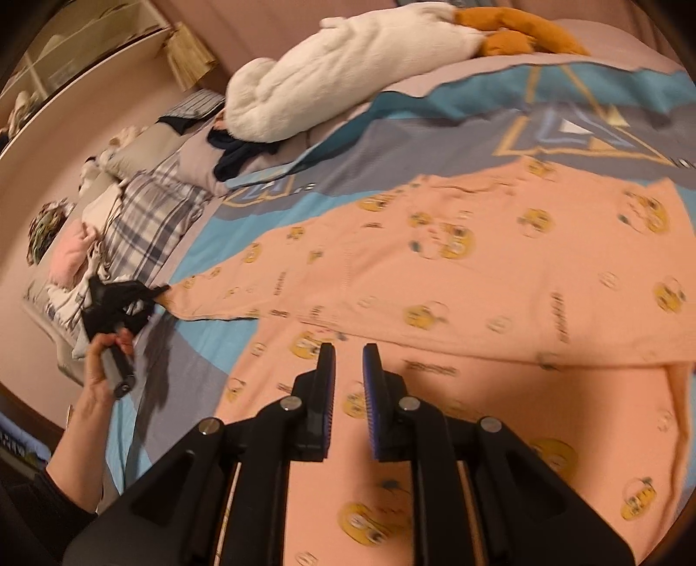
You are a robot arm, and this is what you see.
distance the surface at <351, 464> to the surface at <512, 116>: 387 mm
which nearer the surface at <377, 269> vs the surface at <166, 286>: the surface at <377, 269>
camera range to the surface at <333, 483>: 119 mm
